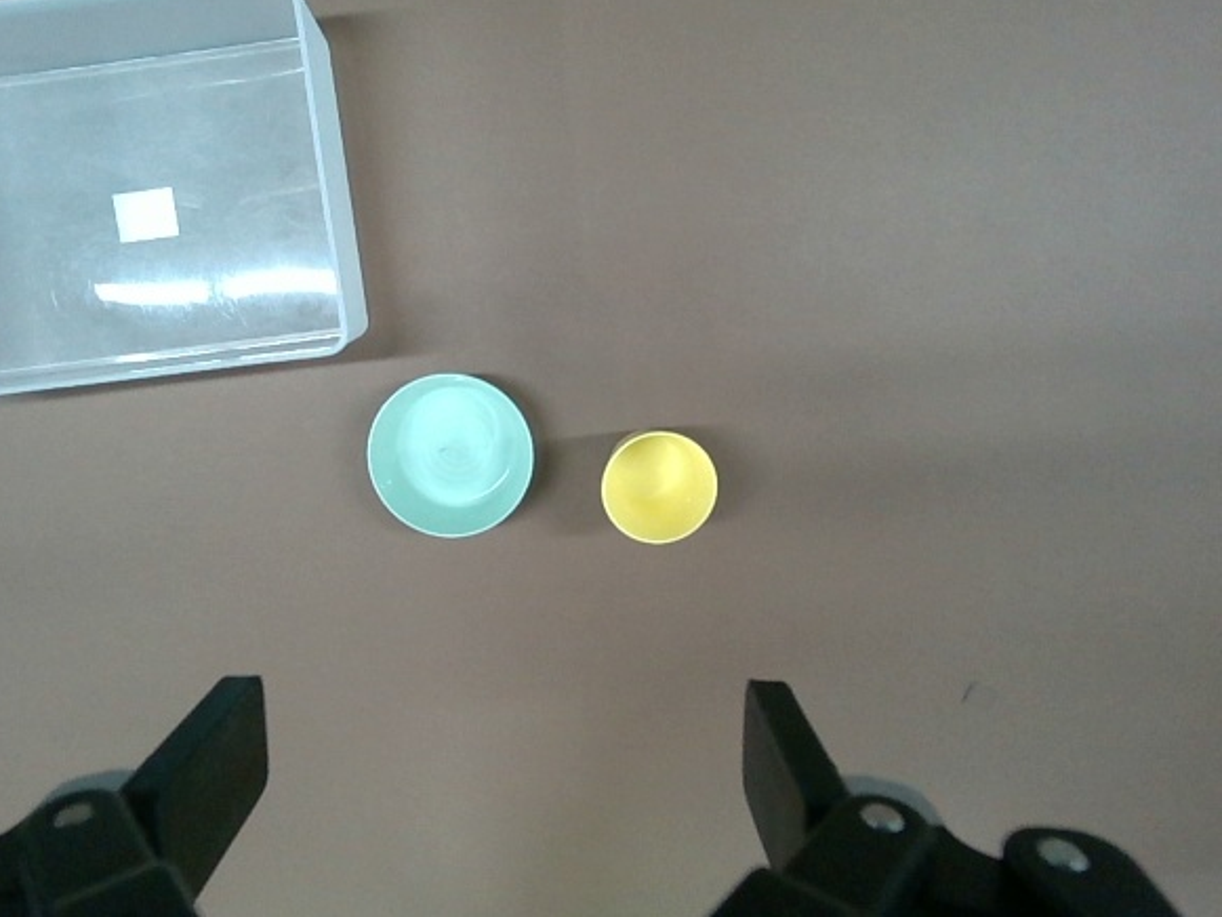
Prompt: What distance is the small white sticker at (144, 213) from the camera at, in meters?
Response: 0.609 m, roughly.

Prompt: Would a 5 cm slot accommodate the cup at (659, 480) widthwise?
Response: no

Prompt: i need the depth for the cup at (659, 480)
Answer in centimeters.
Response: The depth is 61.4 cm.

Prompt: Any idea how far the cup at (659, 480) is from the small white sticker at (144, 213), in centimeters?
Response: I get 43.6 cm.

